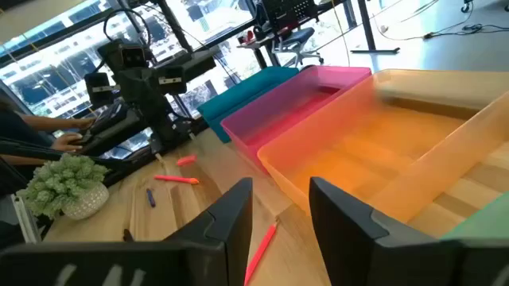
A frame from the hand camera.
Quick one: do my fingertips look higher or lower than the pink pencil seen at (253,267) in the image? Higher.
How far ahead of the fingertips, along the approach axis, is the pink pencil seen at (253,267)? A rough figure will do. Approx. 125 millimeters.
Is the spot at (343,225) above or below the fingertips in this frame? Below.
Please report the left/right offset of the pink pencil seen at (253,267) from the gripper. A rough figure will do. Left 17 millimeters.
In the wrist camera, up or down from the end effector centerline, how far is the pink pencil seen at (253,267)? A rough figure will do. Down 176 millimeters.
